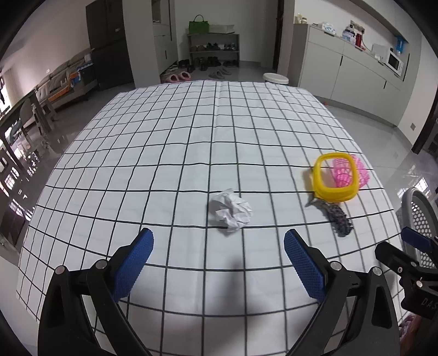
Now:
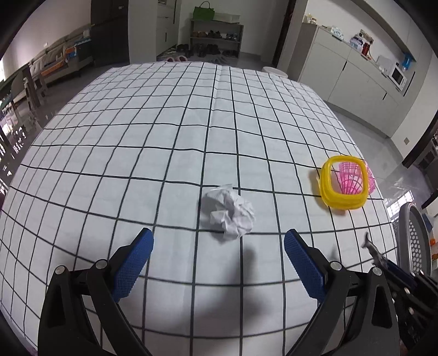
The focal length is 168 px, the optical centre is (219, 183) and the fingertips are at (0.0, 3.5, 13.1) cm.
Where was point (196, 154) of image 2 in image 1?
[203, 167]
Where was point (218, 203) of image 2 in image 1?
[221, 204]
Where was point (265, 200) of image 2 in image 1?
[263, 199]
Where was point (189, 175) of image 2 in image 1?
[198, 185]
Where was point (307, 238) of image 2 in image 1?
[302, 231]
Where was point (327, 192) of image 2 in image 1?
[319, 187]
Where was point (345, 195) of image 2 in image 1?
[338, 188]
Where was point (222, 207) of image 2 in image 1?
[224, 207]
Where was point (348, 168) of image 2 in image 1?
[339, 164]
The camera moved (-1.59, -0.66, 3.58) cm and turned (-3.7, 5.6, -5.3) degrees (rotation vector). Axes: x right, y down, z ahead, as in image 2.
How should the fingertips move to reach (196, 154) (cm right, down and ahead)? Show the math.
In image 1: (203, 167)
Lens distortion: small
Corrected for the turn = (203, 167) rotated by (3.7, -5.6, 5.3) degrees = (188, 153)
Shift in x = 188 − 196 = -8 px, too small to triangulate
Depth by eye ≈ 19.0 cm
Right of the camera = (x − centre x) × depth ÷ focal length = (196 − 219) × 19.0 ÷ 168 = -2.6 cm
Down from the camera = (y − centre y) × depth ÷ focal length = (154 − 183) × 19.0 ÷ 168 = -3.3 cm
From the fingertips = (right, down, depth) − fingertips = (-2.6, -3.3, 19.0) − (0.0, 3.5, 13.1) = (-2.6, -6.8, 5.9) cm
Would the fingertips close on that exact spot? no
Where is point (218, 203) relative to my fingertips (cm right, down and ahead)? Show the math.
In image 1: (221, 204)
Lens distortion: small
Corrected for the turn = (221, 204) rotated by (3.7, -5.6, 5.3) degrees = (203, 192)
Shift in x = 203 − 218 = -15 px
Pixels from centre = 203 − 219 = -16 px
Depth = (focal length × move right − pixels from centre × move ahead) ÷ shift = (168 × (-1.59) − (-16) × 3.58) ÷ (-15) = (-267.12 − (-57.28)) ÷ (-15) = -209.84 ÷ (-15) = 14.0 cm
Right of the camera = (x − centre x) × depth ÷ focal length = (218 − 219) × 14.0 ÷ 168 = -0.1 cm
Down from the camera = (y − centre y) × depth ÷ focal length = (203 − 183) × 14.0 ÷ 168 = 1.7 cm
From the fingertips = (right, down, depth) − fingertips = (-0.1, 1.7, 14.0) − (0.0, 3.5, 13.1) = (-0.1, -1.8, 0.9) cm
Would the fingertips close on that exact spot? maybe
